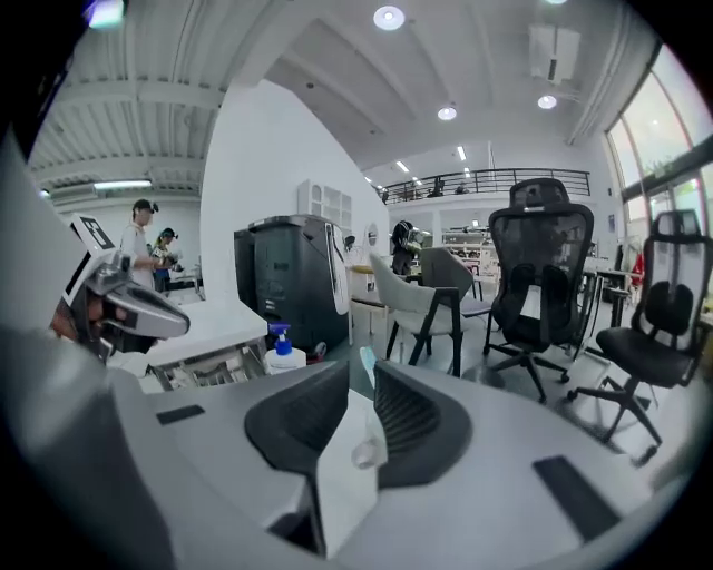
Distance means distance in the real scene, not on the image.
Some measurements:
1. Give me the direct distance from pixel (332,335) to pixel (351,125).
6.47 meters
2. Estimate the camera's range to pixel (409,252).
About 2.97 meters from the camera.
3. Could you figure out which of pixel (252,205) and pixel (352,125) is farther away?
Looks like pixel (352,125).
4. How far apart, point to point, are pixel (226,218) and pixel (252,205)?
~0.94 meters
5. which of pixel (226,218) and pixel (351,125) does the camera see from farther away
It would be pixel (351,125).
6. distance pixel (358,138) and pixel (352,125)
About 0.54 meters, straight-line.
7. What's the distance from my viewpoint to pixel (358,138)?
It's roughly 4.88 meters from the lens.
